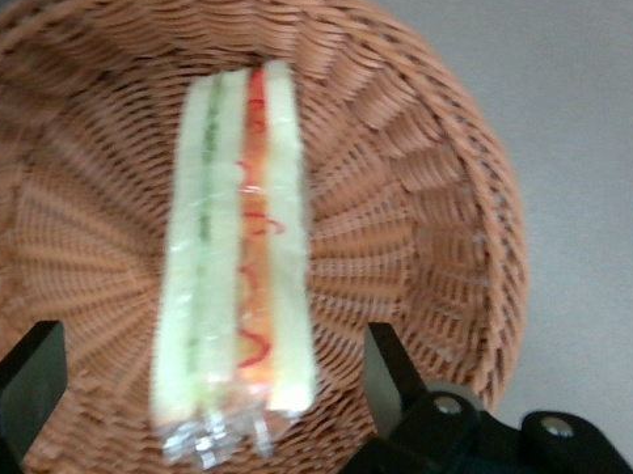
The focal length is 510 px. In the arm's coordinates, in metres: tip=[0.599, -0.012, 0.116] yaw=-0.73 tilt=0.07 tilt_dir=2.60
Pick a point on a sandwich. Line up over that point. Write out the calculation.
Sandwich: pixel (233, 265)
Where the gripper would land: (218, 329)
Offset right in the image ~ 0.004 m
Offset up in the image ~ 0.017 m
Image right, in the arm's axes = (cos(yaw), sin(yaw)) = (cos(-0.73), sin(-0.73)) = (0.745, -0.667)
Image up, in the arm's axes = (-sin(yaw), cos(yaw)) = (0.667, 0.745)
Move = offset right * image right + offset up * image up = 0.004 * (0.745, -0.667) + 0.017 * (0.667, 0.745) = (0.014, 0.010) m
New position = tip + move = (0.599, -0.012) + (0.014, 0.010) = (0.613, -0.002) m
Distance to move = sqrt(0.014**2 + 0.010**2) = 0.017 m
Lined up before the move (within 0.02 m)? 0.017 < 0.02, so yes
